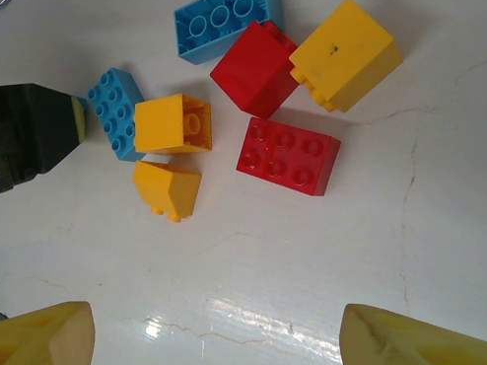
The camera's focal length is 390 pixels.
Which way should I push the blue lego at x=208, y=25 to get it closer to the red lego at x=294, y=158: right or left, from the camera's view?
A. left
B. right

B.

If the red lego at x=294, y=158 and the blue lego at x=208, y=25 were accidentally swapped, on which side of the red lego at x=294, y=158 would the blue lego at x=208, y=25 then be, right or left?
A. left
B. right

B.

